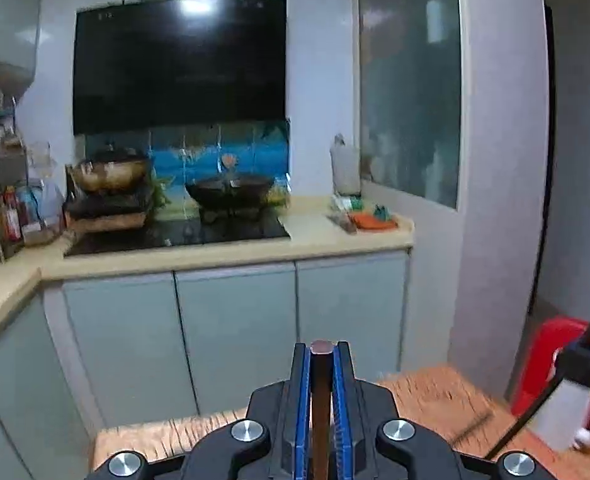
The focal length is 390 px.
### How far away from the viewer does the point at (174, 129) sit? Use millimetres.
1495 millimetres, roughly.

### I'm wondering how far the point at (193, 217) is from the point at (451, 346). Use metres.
About 1.034 metres, straight-line.

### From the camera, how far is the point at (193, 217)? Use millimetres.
Estimated at 1476 millimetres.

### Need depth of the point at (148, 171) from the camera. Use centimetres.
Depth: 135.0 centimetres.

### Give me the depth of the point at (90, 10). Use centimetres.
Approximately 116.9 centimetres.

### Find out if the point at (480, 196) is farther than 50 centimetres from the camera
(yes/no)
Yes

